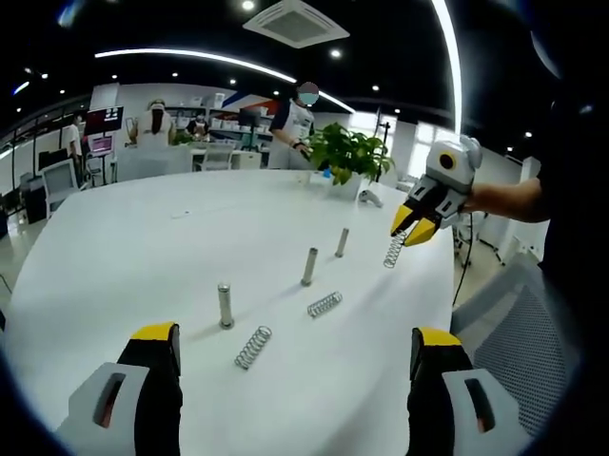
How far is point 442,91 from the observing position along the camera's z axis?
8.063ft

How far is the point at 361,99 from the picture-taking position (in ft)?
13.580

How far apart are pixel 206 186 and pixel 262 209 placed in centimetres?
32.2

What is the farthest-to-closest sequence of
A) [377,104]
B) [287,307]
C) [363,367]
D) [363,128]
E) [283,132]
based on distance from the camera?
[363,128]
[377,104]
[283,132]
[287,307]
[363,367]

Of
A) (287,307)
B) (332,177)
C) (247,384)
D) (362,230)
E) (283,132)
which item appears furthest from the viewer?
(283,132)

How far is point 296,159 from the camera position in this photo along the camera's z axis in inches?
59.62

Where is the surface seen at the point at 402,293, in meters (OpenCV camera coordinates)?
(0.173, 0.097, 0.301)

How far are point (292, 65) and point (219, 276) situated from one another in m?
4.882

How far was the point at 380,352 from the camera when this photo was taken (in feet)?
0.620

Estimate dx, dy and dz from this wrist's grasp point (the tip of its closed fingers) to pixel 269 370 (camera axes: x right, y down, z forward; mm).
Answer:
(-33, 68, 41)

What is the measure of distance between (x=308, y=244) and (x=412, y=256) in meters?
0.262

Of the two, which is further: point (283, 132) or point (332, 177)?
point (283, 132)

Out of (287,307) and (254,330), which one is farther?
(287,307)

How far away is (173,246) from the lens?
31.0 cm

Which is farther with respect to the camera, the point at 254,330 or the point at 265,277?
the point at 265,277

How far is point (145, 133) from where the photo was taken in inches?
54.15

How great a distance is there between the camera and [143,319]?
163 millimetres

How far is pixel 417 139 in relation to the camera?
397.8 cm

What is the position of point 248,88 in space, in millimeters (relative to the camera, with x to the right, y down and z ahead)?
(-1351, -3805, 4065)

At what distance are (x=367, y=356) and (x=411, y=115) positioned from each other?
5548 mm

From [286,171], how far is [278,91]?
460.1 cm

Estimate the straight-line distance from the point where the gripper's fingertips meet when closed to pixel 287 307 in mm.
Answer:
132

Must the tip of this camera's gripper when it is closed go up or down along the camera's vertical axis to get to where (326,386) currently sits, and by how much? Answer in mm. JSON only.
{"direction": "down", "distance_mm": 82}

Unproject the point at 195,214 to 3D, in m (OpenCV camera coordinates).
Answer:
(-0.265, -0.054, 0.456)

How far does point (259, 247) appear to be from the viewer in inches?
14.42

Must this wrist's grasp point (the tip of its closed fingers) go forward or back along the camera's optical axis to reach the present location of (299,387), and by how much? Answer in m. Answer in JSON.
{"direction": "forward", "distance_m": 0.030}

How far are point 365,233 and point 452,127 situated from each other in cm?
519.2
